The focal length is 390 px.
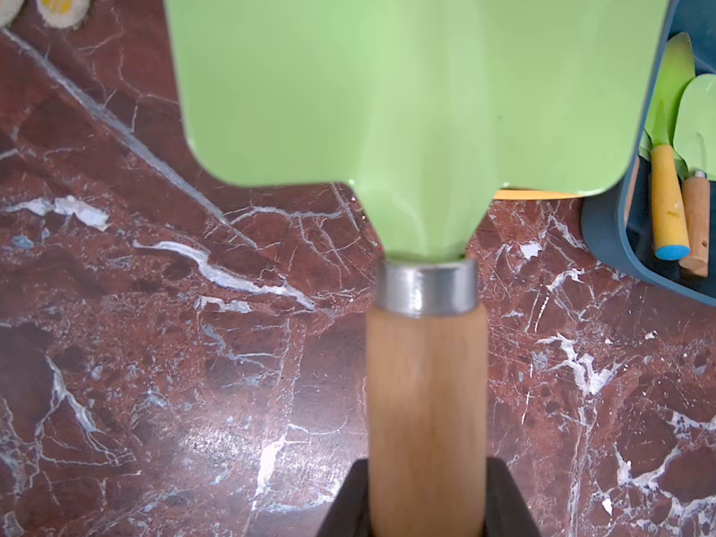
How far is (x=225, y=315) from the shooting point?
12.10 inches

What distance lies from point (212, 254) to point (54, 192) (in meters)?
0.10

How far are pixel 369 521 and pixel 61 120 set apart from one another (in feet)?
1.06

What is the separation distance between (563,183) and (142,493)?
0.34 meters

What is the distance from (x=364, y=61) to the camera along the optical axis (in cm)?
5.3

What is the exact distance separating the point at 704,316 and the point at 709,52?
0.25 m

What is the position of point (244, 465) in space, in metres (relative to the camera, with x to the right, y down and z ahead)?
(-0.079, 0.136, 0.313)

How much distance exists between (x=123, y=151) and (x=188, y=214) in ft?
0.18

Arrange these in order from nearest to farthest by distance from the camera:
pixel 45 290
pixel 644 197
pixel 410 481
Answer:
1. pixel 410 481
2. pixel 45 290
3. pixel 644 197

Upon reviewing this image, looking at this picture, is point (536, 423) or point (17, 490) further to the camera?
point (536, 423)

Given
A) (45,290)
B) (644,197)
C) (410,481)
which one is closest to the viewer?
(410,481)

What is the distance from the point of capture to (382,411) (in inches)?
2.59

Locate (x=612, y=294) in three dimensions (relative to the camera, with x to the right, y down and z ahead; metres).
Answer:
(0.248, 0.024, 0.342)

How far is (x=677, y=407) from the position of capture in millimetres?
355

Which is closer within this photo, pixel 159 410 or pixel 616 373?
pixel 159 410

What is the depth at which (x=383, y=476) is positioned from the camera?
6.6cm

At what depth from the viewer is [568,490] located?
34.3 centimetres

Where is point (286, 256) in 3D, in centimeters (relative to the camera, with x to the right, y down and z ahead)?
(-5.0, -0.9, 31.0)

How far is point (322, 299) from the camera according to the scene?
31.3 centimetres

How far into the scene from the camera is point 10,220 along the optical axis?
293 mm

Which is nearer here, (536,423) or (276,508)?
(276,508)

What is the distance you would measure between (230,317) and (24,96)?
182 mm

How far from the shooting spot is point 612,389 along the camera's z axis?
345 millimetres
